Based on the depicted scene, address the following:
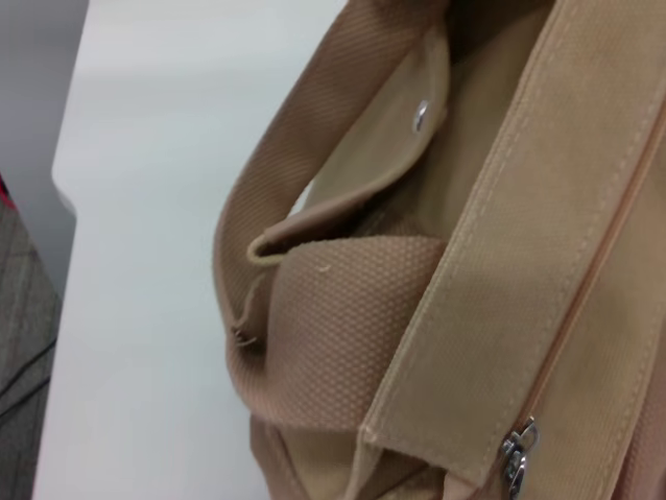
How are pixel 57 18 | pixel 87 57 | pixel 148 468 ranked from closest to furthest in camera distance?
pixel 148 468 < pixel 87 57 < pixel 57 18

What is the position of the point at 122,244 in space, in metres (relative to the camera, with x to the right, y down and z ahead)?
(-0.141, -0.004, 0.429)

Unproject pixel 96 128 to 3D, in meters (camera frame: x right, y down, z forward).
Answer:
(-0.193, -0.099, 0.522)

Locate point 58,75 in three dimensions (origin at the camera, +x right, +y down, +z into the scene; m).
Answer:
(-0.358, -0.228, 0.839)

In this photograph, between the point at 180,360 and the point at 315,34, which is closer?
the point at 180,360

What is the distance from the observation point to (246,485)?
1.029 ft

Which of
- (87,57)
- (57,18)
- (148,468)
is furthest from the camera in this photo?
(57,18)

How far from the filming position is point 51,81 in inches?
33.25

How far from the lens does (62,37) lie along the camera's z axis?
807 millimetres

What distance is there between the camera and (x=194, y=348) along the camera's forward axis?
0.370 meters

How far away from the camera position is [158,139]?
1.686ft

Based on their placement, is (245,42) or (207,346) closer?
(207,346)

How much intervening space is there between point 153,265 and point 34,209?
661 mm

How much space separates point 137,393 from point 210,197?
0.544 ft

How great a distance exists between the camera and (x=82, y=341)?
14.66 inches

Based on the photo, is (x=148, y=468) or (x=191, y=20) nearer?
(x=148, y=468)

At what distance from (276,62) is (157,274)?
0.285 meters

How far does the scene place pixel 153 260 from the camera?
16.50 inches

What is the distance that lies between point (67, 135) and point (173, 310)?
8.49 inches

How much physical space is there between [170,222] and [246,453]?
186 mm

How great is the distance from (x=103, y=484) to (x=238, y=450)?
66 mm

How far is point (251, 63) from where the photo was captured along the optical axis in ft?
1.983

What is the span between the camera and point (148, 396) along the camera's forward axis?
1.140 feet
